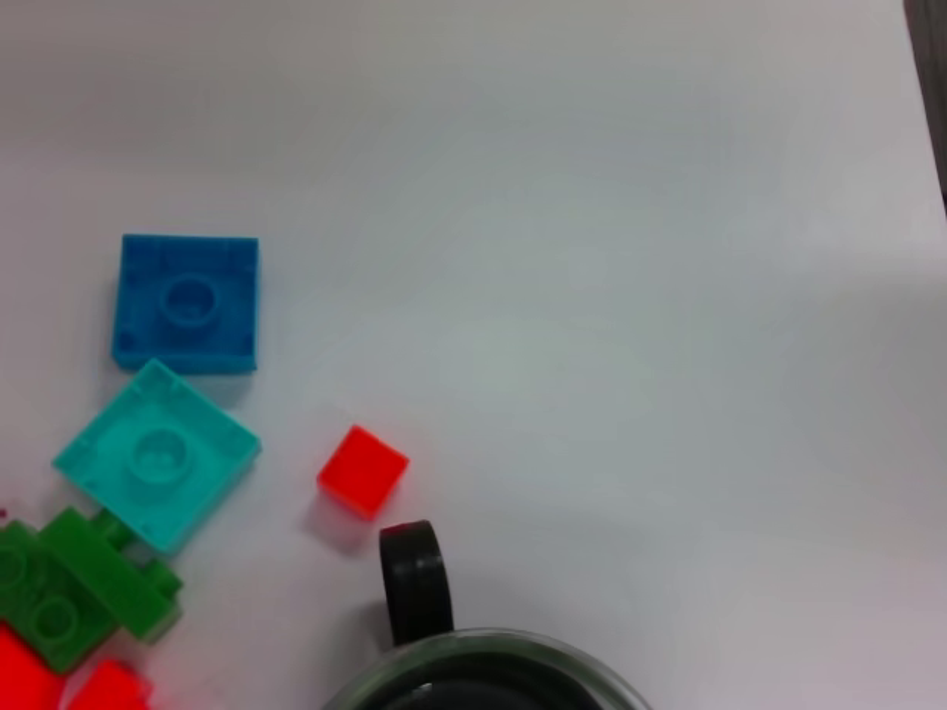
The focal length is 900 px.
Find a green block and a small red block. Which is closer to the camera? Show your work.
Green block: pixel (136, 595), depth ≈ 18.6 cm
Small red block: pixel (363, 469), depth ≈ 20.6 cm
Compare the depths: 18.6 < 20.6
Answer: green block
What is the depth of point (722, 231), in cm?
25.0
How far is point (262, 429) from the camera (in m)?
0.217
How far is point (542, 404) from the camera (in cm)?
22.7
